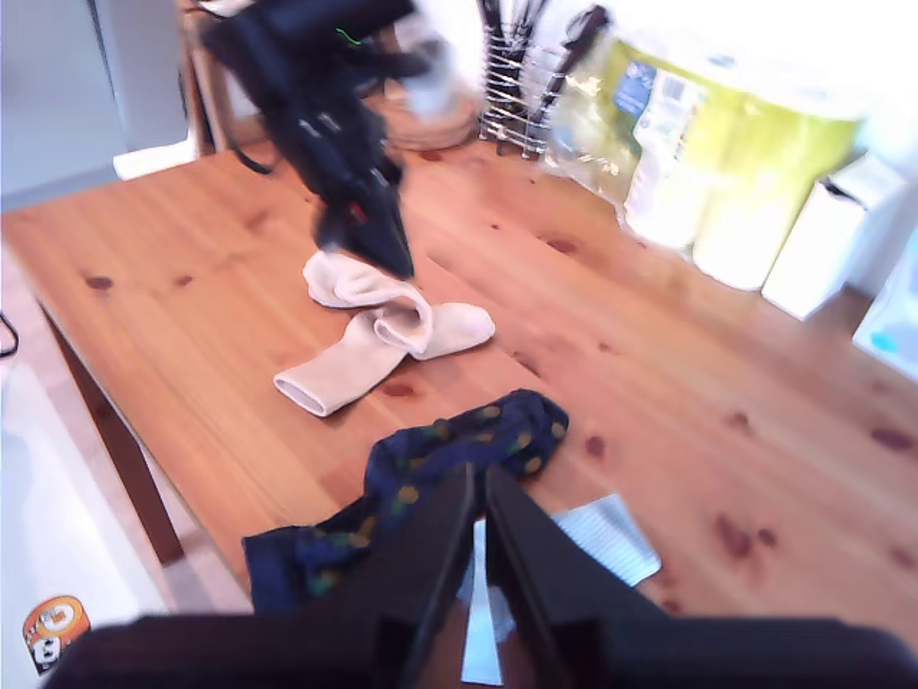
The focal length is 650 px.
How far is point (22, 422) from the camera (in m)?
0.535
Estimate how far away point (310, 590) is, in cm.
42.4
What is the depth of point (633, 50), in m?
0.766
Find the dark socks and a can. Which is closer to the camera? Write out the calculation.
Dark socks: pixel (432, 465), depth ≈ 49.8 cm
Can: pixel (50, 632), depth ≈ 40.7 cm
Compare the depths: 40.7 < 49.8
Answer: can
